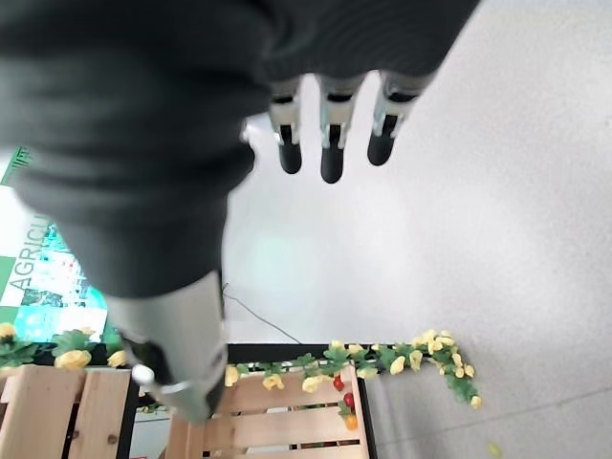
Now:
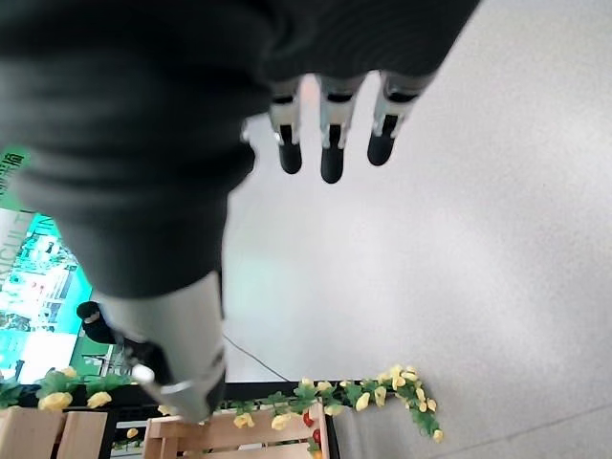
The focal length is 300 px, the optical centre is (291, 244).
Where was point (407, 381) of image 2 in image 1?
[444, 345]
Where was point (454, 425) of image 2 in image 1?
[495, 391]
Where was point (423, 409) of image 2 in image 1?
[459, 375]
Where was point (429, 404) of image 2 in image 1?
[467, 369]
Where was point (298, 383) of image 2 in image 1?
[328, 346]
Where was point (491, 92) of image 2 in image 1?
[543, 24]
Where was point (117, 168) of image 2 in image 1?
on the gripper
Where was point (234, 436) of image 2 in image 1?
[263, 399]
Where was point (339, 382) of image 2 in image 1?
[371, 346]
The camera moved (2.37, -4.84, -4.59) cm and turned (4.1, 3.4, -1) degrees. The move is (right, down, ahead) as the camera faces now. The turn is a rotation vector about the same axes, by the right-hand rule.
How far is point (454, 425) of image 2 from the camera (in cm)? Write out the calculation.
Same point in image 1: (495, 391)
Lens distortion: small
Corrected for the turn = (495, 391) rotated by (-4.1, -3.4, 1) degrees = (474, 416)
Parallax in x = 474 − 454 = 20 px
Pixels from centre = 474 − 291 = 183 px
Depth = (focal length × move right − pixels from centre × move ahead) / parallax = (300 × 2.37 − 183 × (-4.59)) / 20 = (711 − (-839.97)) / 20 = 1550.97 / 20 = 77.5 cm
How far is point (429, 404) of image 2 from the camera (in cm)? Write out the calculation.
Same point in image 1: (467, 369)
Lens distortion: small
Corrected for the turn = (467, 369) rotated by (-4.1, -3.4, 1) degrees = (447, 393)
Parallax in x = 447 − 429 = 18 px
Pixels from centre = 447 − 291 = 156 px
Depth = (focal length × move right − pixels from centre × move ahead) / parallax = (300 × 2.37 − 156 × (-4.59)) / 18 = (711 − (-716.04)) / 18 = 1427.04 / 18 = 79.3 cm
